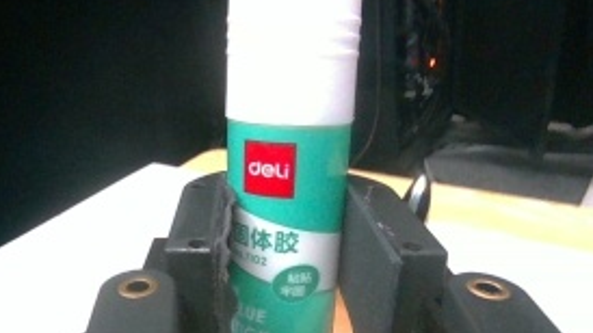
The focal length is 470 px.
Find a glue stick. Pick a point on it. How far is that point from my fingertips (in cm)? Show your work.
Where the fingertips would meet: at (274, 217), depth ~ 11.2 cm
Glue stick: at (293, 14), depth ~ 7.7 cm
Ahead = object depth - fingertip depth = 7.7 - 11.2 = -3.5 cm
Right of the fingertips ~ 0.0 cm
Down from the fingertips ~ -3.5 cm
Total distance = sqrt(ahead**2 + right**2 + down**2) = sqrt((-3.5)**2 + 0.0**2 + (-3.5)**2) = 4.9 cm
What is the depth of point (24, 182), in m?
0.87
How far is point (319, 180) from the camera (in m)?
0.08
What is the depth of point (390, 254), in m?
0.07
